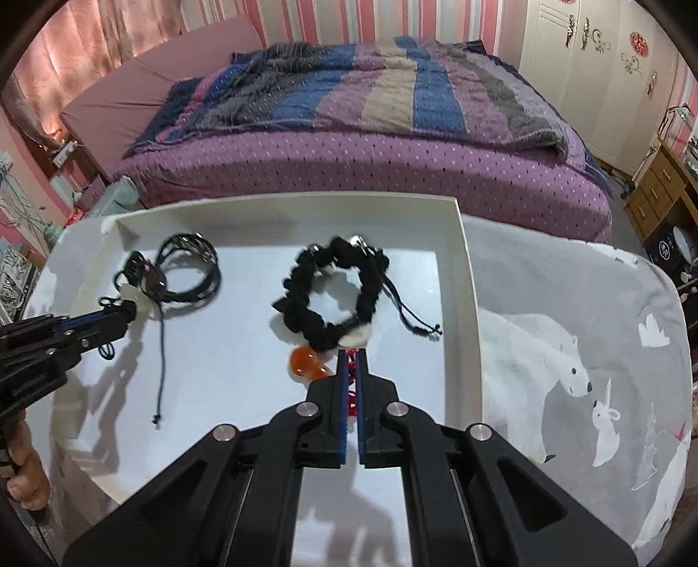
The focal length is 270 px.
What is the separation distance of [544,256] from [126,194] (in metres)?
1.469

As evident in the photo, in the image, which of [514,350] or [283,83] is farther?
[283,83]

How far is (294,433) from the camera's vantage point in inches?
2.62

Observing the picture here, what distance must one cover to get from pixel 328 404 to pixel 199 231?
19.2cm

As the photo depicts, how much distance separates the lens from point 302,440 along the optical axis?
0.068 m

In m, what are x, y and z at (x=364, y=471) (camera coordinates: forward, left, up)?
(0.125, -0.008, -0.105)

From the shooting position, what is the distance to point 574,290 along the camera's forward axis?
0.163 metres

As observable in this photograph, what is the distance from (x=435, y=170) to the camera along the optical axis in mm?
691

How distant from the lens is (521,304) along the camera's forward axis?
0.163m

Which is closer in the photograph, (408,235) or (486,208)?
(408,235)

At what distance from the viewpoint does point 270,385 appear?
0.501 ft

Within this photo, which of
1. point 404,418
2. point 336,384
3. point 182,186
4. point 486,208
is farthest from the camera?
point 182,186

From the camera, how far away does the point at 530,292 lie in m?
0.167

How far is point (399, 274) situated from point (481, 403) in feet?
0.334

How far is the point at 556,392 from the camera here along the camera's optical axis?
130 mm

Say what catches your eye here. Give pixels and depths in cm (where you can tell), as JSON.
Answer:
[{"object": "tray", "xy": [469, 278], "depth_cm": 14.1}, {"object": "orange gourd charm", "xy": [303, 364], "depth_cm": 15.0}, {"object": "black beaded bracelet", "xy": [332, 296]}]

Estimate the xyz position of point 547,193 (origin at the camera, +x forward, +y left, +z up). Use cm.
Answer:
(62.3, -60.6, 28.3)

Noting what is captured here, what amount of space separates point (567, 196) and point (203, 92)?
1.661 metres
